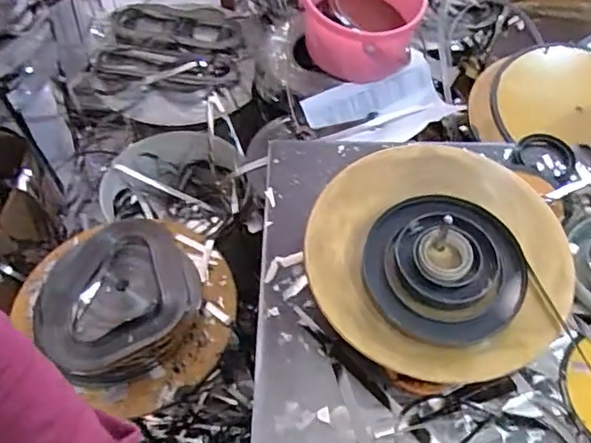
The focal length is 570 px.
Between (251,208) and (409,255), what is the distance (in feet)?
1.874

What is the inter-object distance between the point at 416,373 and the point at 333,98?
608 mm

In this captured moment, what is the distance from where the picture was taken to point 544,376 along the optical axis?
579 millimetres

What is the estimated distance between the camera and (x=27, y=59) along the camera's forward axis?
4.006 feet

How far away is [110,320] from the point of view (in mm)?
879

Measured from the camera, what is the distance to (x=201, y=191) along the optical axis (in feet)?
4.066

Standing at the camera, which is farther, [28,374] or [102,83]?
[102,83]

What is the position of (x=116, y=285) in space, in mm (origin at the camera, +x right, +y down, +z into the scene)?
(-272, 99, 911)

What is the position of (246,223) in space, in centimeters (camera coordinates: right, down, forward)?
(-9.3, 0.3, 114.0)

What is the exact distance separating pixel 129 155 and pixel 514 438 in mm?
910

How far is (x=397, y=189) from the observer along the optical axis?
64.7 centimetres

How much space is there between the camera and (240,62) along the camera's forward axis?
126.5cm

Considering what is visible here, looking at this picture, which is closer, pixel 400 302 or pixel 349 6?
pixel 400 302

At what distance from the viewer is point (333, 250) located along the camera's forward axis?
2.006 feet

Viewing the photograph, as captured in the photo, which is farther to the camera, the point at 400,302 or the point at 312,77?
the point at 312,77

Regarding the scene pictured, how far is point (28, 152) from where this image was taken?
1.264 meters

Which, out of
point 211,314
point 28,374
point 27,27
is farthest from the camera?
point 27,27

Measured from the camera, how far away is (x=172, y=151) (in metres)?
1.219

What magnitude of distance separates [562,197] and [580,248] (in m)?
0.072

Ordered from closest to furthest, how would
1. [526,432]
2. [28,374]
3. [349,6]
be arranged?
[28,374]
[526,432]
[349,6]

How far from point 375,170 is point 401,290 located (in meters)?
0.152

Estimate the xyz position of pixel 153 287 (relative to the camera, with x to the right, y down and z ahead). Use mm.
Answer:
(-224, 106, 944)

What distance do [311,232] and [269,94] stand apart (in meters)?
0.620
